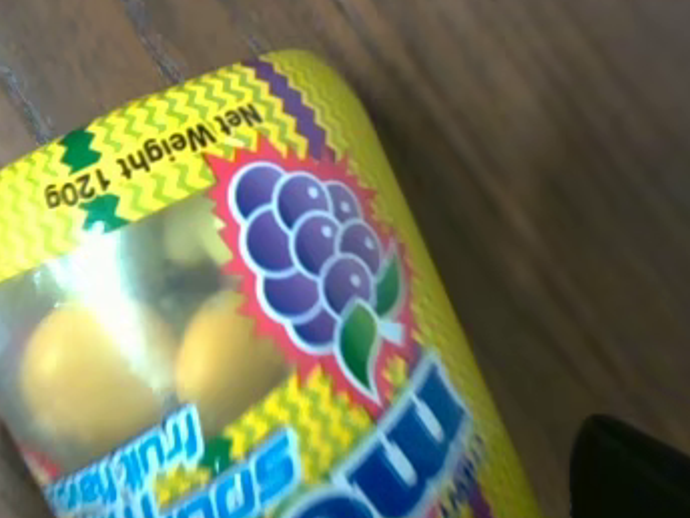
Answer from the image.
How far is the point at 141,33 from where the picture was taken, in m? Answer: 0.108
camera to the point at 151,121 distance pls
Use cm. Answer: 5.8
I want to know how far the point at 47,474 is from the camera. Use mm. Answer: 67
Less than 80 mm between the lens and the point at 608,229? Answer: no
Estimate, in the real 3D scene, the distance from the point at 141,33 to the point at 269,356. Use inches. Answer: 2.9
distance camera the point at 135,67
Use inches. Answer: 4.3
